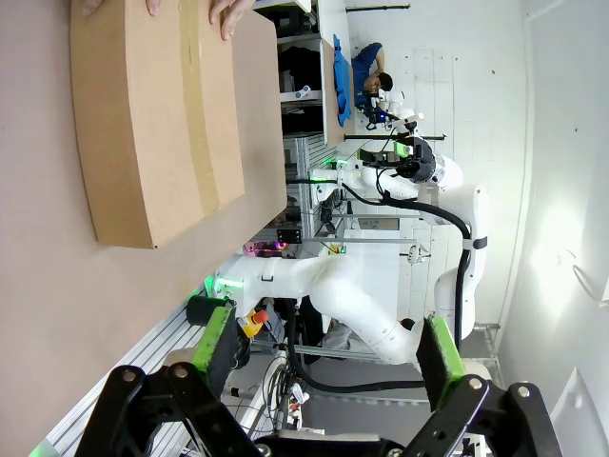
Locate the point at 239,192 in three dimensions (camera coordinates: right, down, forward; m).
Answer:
(-0.108, -0.067, 0.560)

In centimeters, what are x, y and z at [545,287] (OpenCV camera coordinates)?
(227.0, 50.3, 268.1)

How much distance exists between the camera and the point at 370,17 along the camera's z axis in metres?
2.979

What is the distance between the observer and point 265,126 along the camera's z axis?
0.908 metres

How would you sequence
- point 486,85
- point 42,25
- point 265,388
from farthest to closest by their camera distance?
point 486,85
point 265,388
point 42,25

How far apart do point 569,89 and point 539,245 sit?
59.72 inches

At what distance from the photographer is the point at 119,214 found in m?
0.366

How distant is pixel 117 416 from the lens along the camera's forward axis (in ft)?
0.244

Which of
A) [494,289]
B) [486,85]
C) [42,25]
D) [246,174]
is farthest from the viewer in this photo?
[494,289]

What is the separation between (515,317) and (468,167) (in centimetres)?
172.9

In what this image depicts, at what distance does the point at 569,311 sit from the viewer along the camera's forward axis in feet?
7.344

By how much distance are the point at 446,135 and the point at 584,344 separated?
2329mm

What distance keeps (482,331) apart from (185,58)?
4241mm

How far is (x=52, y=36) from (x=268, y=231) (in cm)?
185.1

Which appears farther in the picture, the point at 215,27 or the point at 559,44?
the point at 559,44

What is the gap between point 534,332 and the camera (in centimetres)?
279.4

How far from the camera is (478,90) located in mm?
2936

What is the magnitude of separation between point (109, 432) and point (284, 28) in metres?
3.084

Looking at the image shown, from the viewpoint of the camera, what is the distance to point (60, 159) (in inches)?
12.89

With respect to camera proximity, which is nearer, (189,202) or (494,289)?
(189,202)

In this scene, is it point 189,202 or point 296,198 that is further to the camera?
point 296,198

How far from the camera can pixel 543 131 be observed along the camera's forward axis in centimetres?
267.0

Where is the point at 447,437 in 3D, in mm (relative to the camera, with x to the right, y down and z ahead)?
(36, 51, 71)
